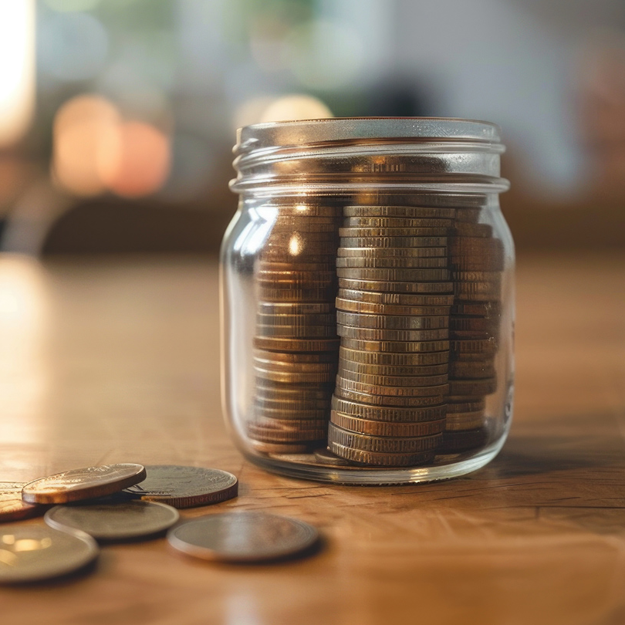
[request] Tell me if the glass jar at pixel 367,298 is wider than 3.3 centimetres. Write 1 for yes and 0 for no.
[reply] 1
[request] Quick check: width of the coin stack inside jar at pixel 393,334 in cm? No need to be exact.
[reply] 2 centimetres
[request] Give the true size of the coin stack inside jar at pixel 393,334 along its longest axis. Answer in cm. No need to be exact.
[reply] 5 centimetres
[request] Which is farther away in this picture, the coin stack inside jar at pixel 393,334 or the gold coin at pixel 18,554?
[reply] the coin stack inside jar
